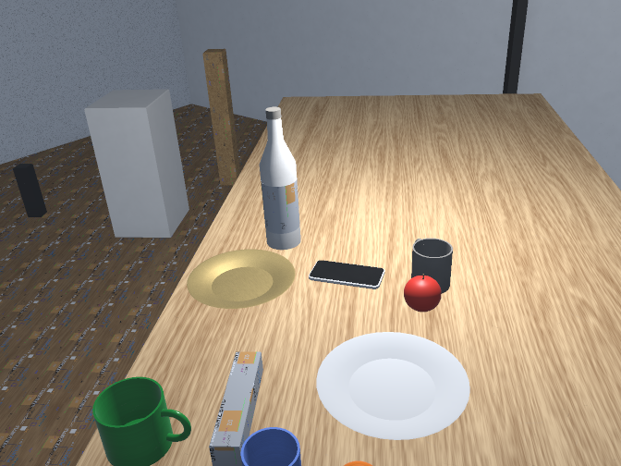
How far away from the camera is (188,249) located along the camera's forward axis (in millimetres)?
2723

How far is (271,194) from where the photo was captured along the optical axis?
120.3 cm

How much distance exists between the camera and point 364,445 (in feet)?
2.594

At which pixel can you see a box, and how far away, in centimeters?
(237, 410), 80.8 centimeters

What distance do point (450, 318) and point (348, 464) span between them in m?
0.402

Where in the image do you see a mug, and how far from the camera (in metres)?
(141, 435), 0.752 metres

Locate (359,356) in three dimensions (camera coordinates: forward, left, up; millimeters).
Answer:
(935, -80, -199)

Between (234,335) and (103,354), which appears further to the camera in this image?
(103,354)

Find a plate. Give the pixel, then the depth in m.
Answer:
(240, 278), 1.163 m

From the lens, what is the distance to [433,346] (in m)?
0.934

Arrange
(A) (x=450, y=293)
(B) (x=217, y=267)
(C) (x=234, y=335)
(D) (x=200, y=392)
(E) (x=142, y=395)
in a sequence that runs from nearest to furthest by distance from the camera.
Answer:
(E) (x=142, y=395) < (D) (x=200, y=392) < (C) (x=234, y=335) < (A) (x=450, y=293) < (B) (x=217, y=267)

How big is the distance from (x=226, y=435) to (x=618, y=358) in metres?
0.619

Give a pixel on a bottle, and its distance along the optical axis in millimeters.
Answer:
(279, 188), 1192 millimeters

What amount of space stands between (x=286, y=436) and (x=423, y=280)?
1.365ft

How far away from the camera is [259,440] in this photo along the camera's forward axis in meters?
0.722

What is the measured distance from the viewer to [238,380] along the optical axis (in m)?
0.859

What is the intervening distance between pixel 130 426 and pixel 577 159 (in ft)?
4.565

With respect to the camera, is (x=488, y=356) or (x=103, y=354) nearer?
(x=488, y=356)

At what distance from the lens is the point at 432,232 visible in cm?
129.7

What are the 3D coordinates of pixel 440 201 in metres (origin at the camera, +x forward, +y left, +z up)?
(1.434, -0.321, 0.079)

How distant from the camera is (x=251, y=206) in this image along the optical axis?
145.8cm
